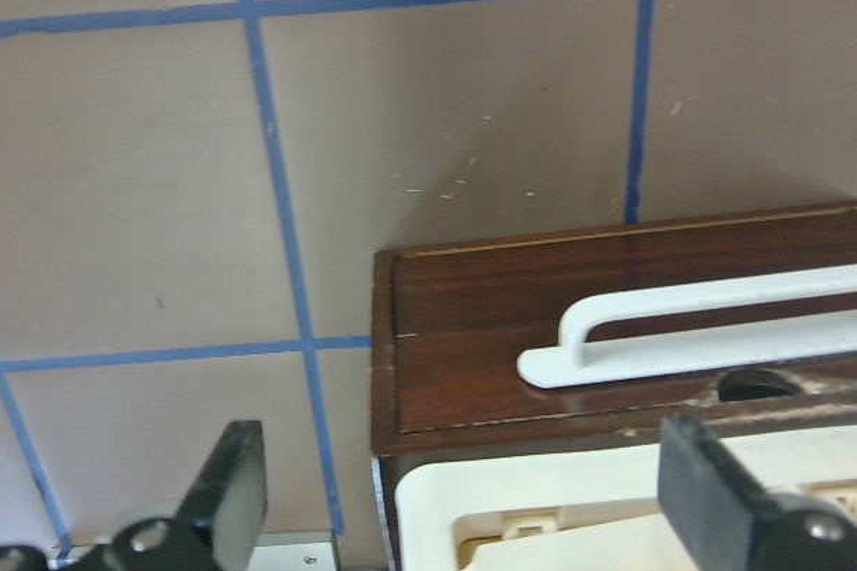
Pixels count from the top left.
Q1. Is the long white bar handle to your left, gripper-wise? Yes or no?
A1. No.

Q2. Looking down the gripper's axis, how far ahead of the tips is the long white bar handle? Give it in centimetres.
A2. 14.7 centimetres.

